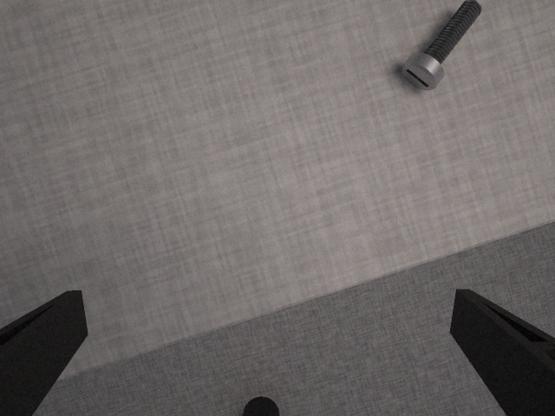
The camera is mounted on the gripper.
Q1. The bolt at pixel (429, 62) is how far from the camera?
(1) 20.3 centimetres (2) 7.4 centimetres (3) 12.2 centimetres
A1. 1

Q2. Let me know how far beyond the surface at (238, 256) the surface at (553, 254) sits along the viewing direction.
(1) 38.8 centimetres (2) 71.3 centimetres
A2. 2

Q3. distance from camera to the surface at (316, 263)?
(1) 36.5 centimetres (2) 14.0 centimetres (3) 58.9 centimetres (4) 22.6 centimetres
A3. 4

